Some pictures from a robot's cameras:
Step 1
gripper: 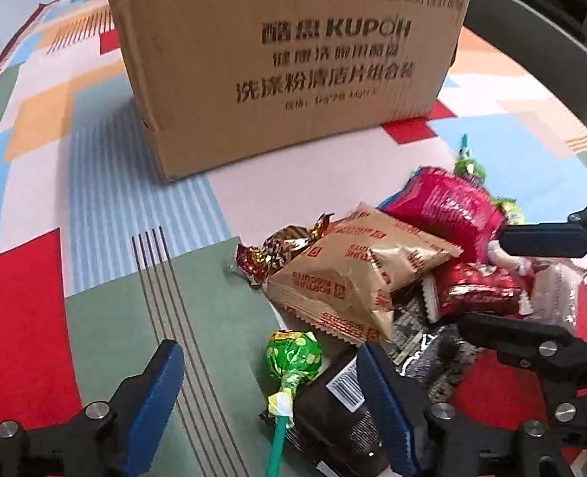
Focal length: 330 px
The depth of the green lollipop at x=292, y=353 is 13.0 cm.
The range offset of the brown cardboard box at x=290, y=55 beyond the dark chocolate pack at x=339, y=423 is 4.2 cm.
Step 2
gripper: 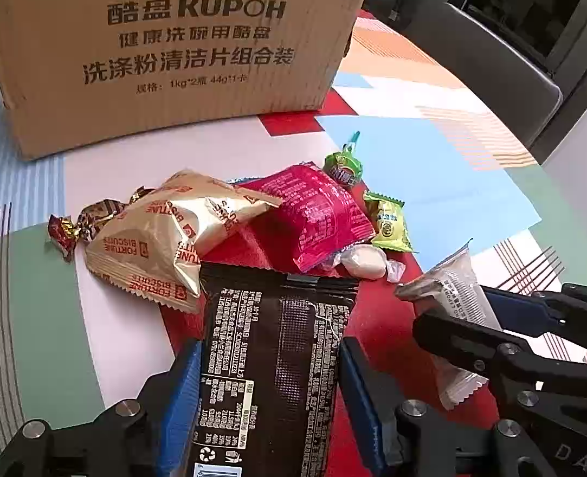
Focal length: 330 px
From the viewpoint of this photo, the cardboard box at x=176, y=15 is 14.2 cm away.
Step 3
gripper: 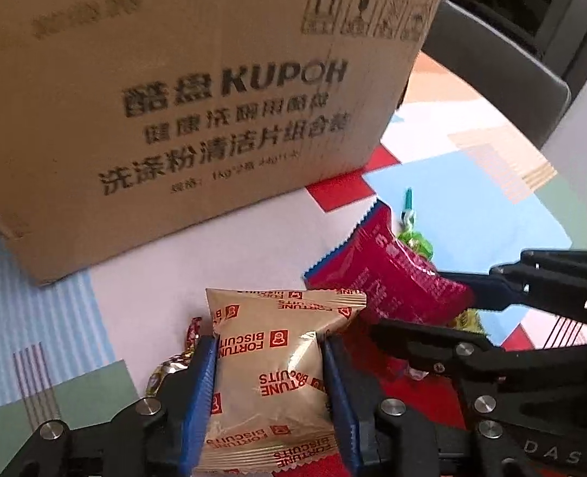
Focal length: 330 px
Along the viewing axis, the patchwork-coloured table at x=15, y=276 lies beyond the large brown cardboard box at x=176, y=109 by 2.6 cm.
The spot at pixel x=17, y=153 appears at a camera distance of 8.1 cm.
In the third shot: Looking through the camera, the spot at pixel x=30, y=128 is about 7.9 cm away.
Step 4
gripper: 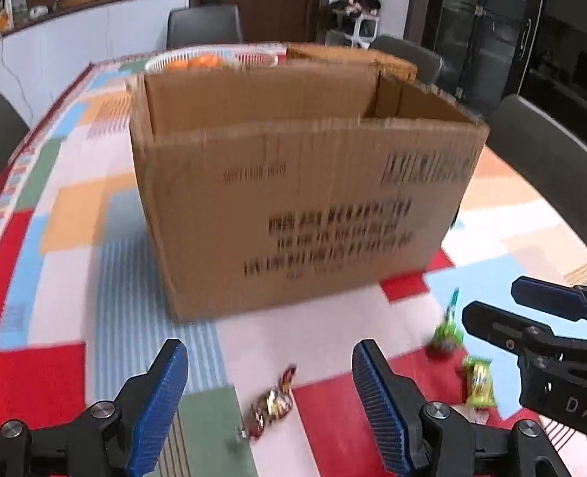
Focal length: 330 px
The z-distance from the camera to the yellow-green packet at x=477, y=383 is 20.4 cm.
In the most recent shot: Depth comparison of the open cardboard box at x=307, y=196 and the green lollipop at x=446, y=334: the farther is the green lollipop.
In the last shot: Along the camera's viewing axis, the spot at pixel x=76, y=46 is 137.1 cm out.
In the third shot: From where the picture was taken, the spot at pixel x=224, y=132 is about 13.7 cm away.
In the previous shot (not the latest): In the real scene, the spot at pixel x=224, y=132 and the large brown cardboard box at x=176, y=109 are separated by 2.8 cm, point to point.
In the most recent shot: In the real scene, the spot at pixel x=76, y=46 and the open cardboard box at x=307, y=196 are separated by 203.0 cm, point to point.
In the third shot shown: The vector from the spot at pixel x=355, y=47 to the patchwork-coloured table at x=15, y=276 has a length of 21.5 cm.
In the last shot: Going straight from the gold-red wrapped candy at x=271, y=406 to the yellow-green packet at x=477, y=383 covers 15.4 cm.
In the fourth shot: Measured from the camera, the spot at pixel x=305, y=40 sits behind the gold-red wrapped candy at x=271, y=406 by 207.3 cm.
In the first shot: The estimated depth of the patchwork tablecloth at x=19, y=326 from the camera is 14.0 cm.
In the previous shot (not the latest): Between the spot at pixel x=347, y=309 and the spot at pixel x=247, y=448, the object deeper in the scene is the spot at pixel x=347, y=309.
